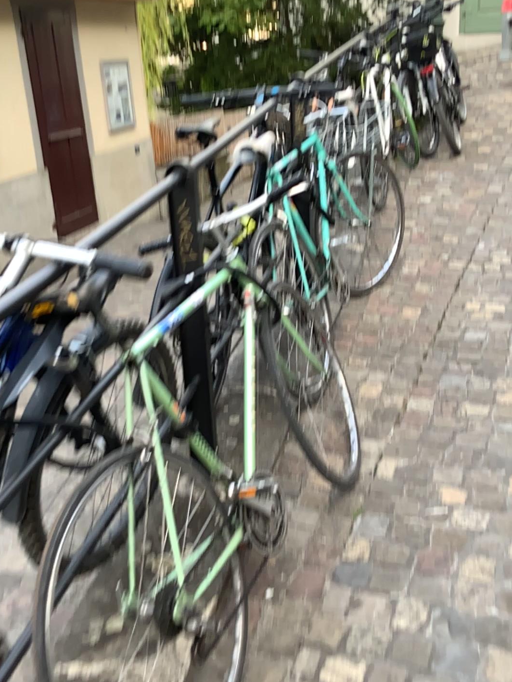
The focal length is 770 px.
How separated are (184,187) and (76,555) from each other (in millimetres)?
987

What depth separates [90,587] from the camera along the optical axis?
2063mm

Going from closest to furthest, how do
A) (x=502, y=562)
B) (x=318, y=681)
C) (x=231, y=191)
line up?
(x=318, y=681)
(x=502, y=562)
(x=231, y=191)

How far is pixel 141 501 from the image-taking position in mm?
1966

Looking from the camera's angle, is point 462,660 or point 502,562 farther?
point 502,562

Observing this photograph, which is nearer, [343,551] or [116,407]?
[116,407]

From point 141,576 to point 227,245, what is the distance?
3.31 feet

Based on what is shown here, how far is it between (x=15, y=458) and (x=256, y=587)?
2.60ft

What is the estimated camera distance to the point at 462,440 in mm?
2591

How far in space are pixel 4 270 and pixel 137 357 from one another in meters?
0.36

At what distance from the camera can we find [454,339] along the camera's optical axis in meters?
3.27

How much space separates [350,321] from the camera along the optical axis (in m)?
3.48

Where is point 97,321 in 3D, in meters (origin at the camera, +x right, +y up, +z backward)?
(-0.33, 0.04, -1.57)

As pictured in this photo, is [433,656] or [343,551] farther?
[343,551]

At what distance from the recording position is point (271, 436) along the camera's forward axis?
2534 mm

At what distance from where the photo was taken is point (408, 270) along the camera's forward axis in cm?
402

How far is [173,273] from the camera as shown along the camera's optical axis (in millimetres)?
2068

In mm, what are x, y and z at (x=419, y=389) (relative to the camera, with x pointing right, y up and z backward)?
(613, -183, -2912)

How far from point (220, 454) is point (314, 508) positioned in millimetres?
329

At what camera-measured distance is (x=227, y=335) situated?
2.36 m

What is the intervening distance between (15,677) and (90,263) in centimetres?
100

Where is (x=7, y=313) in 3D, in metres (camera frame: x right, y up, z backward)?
(-0.48, 0.05, -1.45)

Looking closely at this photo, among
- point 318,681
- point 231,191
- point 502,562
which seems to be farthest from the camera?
point 231,191
